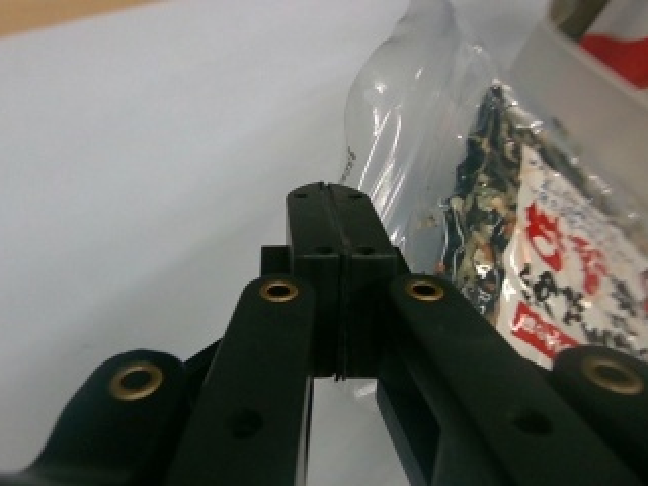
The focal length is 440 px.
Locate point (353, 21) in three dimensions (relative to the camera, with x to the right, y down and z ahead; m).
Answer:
(0.020, -0.153, 0.304)

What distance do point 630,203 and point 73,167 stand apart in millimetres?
321

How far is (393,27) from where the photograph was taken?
0.315 meters

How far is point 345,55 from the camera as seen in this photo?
11.04 inches

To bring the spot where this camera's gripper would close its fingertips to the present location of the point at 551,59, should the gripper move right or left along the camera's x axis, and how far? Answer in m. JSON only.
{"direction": "right", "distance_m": 0.135}

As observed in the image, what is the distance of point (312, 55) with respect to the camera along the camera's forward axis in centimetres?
27.1

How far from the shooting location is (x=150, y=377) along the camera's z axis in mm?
58

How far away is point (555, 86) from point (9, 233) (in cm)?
30.7

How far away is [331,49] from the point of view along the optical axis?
11.00 inches

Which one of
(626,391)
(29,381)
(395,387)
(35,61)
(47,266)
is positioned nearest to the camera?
(626,391)

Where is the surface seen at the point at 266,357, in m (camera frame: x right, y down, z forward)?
(-0.008, 0.016, 0.061)

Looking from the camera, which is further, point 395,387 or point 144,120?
point 144,120

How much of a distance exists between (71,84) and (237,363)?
0.672 feet

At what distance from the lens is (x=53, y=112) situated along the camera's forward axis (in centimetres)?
19.3

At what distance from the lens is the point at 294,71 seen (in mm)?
258

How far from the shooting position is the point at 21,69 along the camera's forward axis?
199 mm

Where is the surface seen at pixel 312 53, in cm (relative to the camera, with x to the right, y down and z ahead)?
(-0.7, -11.8, 27.2)

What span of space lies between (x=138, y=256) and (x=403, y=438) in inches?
5.31

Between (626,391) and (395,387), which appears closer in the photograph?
(626,391)

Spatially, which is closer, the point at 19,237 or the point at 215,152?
the point at 19,237

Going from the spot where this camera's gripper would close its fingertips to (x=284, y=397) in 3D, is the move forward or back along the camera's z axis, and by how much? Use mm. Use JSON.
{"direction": "back", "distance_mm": 59}

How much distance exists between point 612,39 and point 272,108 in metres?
0.195

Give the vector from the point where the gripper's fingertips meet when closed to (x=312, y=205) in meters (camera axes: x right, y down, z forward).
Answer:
(-0.006, -0.016, 0.002)

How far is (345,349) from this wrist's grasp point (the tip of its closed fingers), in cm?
2.7

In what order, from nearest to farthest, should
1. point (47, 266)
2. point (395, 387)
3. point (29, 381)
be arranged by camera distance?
point (395, 387)
point (29, 381)
point (47, 266)

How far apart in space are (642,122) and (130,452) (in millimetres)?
305

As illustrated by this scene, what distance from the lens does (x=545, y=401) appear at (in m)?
0.053
